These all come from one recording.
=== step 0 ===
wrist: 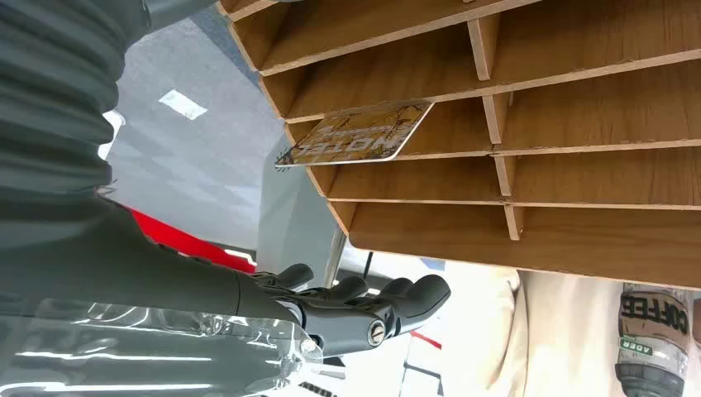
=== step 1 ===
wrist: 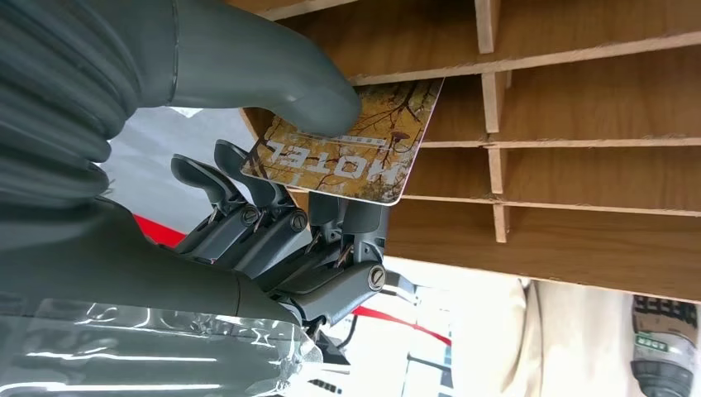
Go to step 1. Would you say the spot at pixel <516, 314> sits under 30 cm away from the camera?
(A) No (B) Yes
A
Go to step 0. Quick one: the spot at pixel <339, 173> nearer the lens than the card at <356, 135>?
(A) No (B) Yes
A
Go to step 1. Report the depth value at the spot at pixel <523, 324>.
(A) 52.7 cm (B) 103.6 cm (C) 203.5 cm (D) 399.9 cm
A
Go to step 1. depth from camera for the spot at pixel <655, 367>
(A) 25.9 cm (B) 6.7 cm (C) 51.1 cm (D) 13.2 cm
C
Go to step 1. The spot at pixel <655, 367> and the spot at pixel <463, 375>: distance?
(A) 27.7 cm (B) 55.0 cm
A
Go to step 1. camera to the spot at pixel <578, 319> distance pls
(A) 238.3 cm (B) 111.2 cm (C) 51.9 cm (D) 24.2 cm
C
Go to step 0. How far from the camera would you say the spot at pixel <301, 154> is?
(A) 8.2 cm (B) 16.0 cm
B
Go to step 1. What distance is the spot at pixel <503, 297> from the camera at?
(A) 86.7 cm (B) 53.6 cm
B
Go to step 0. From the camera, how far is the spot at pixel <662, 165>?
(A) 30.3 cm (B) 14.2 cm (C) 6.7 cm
B
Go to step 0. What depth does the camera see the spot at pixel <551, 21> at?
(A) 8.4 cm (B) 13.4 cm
B
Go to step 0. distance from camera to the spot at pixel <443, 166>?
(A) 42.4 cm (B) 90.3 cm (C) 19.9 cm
C
